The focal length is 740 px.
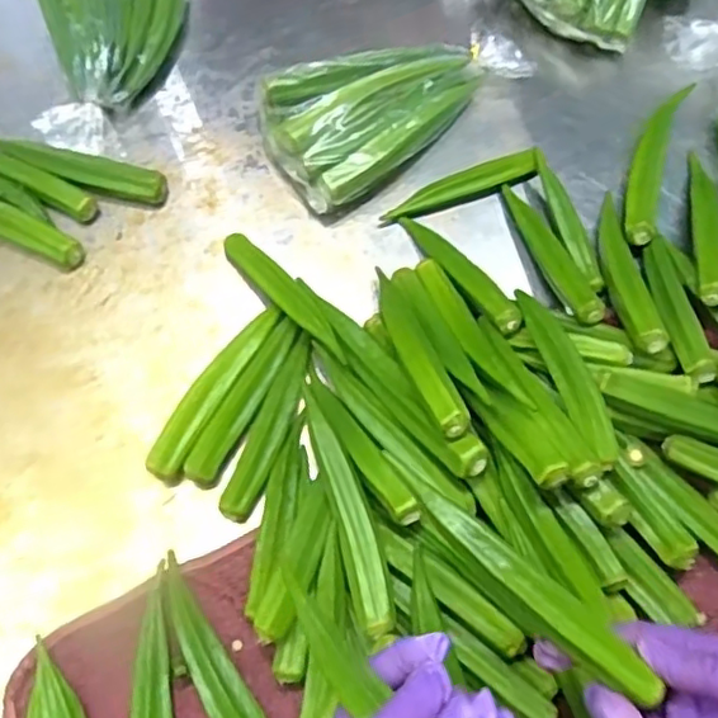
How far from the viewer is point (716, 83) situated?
600mm

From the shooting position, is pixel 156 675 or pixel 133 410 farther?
pixel 133 410

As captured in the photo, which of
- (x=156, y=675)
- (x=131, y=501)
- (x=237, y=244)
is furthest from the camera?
(x=237, y=244)

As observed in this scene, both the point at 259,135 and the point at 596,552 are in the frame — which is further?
the point at 259,135

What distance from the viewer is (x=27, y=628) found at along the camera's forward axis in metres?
0.447

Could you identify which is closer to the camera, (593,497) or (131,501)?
(593,497)

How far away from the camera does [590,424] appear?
434 mm

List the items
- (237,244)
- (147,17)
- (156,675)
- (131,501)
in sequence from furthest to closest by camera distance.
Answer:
(147,17) → (237,244) → (131,501) → (156,675)

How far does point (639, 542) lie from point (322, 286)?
271mm

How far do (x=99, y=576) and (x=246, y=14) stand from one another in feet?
1.546

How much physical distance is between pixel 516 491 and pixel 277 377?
17.0 centimetres

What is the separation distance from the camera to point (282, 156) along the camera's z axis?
0.555 metres

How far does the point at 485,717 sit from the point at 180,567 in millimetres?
210

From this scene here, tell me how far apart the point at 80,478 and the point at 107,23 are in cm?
34.7

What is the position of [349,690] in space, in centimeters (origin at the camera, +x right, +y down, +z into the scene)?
(-0.4, 14.5, 32.4)

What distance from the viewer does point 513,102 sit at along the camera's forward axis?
607 millimetres

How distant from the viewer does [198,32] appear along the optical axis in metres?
0.625

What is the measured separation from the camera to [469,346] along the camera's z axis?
462mm

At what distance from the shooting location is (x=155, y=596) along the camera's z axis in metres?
0.434

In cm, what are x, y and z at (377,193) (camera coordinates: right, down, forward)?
(1.4, -12.7, 56.7)

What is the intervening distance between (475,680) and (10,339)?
379 millimetres

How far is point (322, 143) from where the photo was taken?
536 mm

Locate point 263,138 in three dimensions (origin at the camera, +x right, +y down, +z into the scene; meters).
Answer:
(-0.074, -0.169, 0.569)
